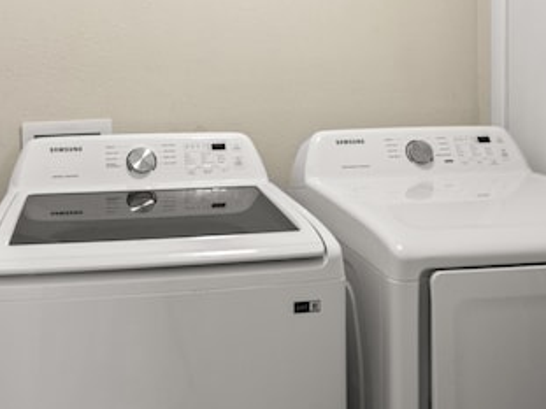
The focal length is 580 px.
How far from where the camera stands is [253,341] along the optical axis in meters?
0.98

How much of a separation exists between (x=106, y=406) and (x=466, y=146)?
3.89 ft

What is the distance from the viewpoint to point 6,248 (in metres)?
0.92

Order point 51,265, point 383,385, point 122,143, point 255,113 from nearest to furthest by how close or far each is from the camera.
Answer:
point 51,265 < point 383,385 < point 122,143 < point 255,113

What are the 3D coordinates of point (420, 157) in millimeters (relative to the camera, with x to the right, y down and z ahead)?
(384, -128, 1601)

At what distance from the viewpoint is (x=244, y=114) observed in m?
1.70

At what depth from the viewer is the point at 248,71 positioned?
66.7 inches

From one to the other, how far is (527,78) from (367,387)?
1.07 m

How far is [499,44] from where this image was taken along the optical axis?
1836 mm

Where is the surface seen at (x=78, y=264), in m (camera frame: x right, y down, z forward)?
(-0.31, 0.10, 0.89)

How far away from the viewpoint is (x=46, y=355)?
882 millimetres

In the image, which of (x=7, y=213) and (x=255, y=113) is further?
(x=255, y=113)

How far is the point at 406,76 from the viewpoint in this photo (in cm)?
183

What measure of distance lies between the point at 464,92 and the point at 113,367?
1438 millimetres

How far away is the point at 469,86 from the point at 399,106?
25cm

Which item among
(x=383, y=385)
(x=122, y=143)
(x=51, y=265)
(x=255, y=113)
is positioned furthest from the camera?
(x=255, y=113)

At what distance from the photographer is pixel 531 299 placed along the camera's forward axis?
105 cm

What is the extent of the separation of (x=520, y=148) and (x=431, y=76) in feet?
1.09

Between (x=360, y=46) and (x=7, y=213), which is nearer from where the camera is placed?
(x=7, y=213)

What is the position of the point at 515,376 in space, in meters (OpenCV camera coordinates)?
(0.40, 0.29, 1.05)

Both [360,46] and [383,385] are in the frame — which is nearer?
[383,385]

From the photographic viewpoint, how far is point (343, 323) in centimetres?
103

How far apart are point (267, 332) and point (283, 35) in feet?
3.36
